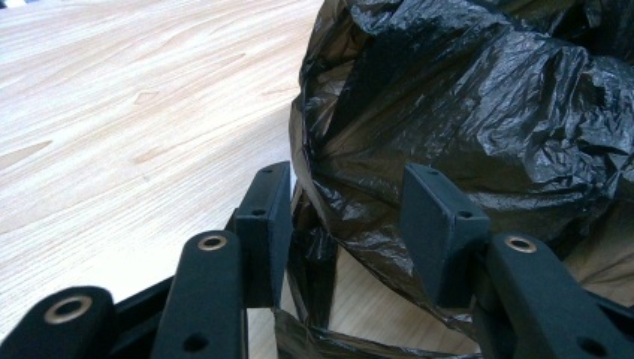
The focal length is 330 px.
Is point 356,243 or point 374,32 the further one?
point 356,243

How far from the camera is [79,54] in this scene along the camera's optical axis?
0.289m

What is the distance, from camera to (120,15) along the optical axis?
0.331 metres

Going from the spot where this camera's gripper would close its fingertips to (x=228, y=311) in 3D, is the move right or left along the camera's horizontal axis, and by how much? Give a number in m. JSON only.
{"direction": "left", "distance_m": 0.024}

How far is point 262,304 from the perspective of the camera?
8.0cm

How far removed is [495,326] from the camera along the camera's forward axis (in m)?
0.065

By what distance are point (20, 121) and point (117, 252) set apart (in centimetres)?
14.0

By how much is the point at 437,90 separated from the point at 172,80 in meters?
0.249

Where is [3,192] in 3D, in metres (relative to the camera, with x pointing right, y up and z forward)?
(-0.198, -0.008, 0.204)

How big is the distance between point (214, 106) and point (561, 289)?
26.3 centimetres

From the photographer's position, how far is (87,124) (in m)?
0.243

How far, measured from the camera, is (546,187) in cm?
8.8

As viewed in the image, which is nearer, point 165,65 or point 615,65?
point 615,65

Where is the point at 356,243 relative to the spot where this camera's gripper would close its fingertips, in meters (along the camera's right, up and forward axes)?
(0.007, -0.020, 0.026)

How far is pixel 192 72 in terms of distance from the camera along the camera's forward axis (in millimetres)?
292

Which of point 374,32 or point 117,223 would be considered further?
point 117,223

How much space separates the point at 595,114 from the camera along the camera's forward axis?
8.9 centimetres

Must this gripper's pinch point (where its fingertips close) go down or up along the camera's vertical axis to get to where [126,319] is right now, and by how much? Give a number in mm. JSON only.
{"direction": "down", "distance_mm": 19}

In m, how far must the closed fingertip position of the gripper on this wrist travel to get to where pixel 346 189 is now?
0.020

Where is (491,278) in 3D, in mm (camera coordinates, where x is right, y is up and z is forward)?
(35, -20, 65)

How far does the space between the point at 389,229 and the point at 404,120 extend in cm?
4.1

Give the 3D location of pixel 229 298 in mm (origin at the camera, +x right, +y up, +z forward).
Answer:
(-15, -20, 55)

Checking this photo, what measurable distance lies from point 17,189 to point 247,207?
0.216 metres

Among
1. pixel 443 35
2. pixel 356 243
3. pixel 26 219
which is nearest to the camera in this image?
pixel 443 35

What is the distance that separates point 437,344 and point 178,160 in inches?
8.08

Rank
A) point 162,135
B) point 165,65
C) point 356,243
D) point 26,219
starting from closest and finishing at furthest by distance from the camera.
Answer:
point 356,243, point 26,219, point 162,135, point 165,65

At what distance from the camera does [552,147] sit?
0.089 meters
